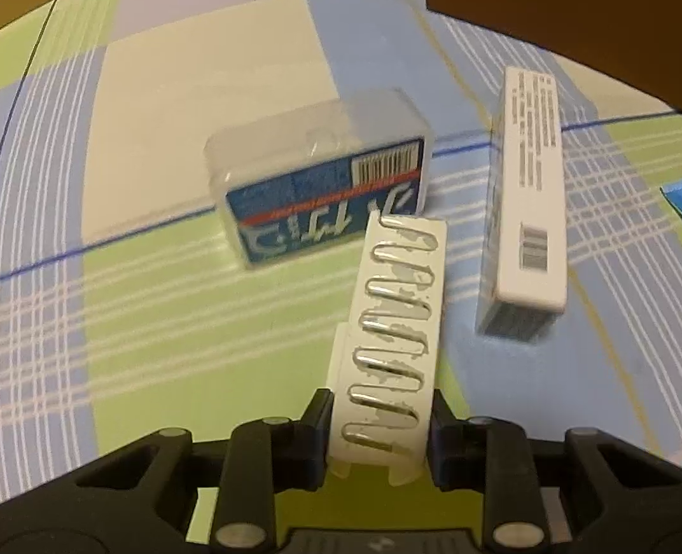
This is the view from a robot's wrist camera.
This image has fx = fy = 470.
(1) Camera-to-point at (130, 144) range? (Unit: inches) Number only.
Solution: 9.4
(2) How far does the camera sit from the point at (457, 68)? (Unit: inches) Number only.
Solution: 10.2
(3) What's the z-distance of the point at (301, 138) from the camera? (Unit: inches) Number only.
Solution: 6.6
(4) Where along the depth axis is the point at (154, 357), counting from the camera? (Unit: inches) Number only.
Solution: 7.3
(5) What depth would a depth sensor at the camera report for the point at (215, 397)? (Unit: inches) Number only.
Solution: 7.0
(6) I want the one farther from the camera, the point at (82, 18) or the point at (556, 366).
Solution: point at (82, 18)
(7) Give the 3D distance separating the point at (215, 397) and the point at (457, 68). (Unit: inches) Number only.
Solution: 8.8
